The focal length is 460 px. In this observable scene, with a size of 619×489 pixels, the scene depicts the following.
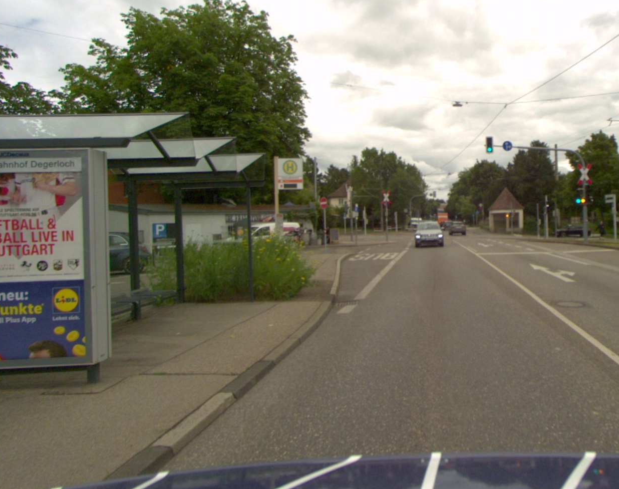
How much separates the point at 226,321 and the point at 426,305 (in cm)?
374

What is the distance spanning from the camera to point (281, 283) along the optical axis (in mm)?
9644

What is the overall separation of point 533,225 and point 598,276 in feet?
155

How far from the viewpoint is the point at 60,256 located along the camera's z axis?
498 cm

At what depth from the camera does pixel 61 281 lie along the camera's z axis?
16.3 feet

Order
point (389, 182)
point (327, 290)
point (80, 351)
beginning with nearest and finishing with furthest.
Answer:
1. point (80, 351)
2. point (327, 290)
3. point (389, 182)

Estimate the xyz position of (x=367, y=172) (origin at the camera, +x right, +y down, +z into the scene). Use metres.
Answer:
(10.22, -11.95, 75.68)

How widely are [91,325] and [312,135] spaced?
1348 inches

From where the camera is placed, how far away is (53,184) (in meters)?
4.92

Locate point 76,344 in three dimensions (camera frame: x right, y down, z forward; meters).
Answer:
(-1.97, 0.89, 4.94)

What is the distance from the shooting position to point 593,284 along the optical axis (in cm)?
1012

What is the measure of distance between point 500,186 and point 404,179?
1572 centimetres

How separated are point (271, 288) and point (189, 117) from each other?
73.1 ft

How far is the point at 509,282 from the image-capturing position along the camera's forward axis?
36.7 feet

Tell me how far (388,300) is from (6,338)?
22.6ft

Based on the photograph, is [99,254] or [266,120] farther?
[266,120]

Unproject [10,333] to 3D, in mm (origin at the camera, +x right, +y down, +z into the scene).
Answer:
(-2534, 788, 5078)

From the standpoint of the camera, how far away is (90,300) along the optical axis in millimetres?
5035

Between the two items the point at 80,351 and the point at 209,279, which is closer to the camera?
the point at 80,351

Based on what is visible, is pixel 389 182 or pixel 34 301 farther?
pixel 389 182

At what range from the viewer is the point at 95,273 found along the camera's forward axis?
5.06 meters

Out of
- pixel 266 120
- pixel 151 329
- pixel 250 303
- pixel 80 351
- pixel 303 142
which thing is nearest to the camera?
pixel 80 351

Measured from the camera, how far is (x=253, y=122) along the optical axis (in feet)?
104
